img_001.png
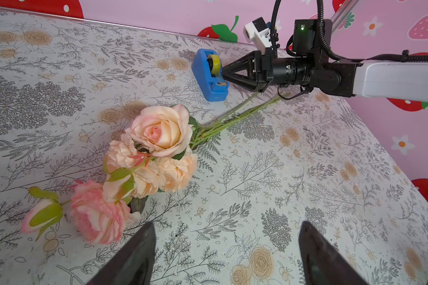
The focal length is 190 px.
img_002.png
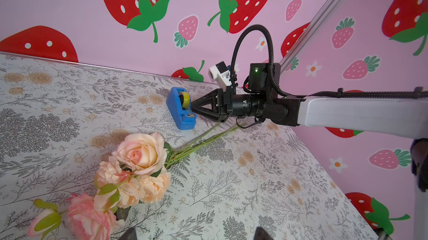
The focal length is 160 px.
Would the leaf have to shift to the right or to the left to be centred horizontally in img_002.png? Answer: Right.
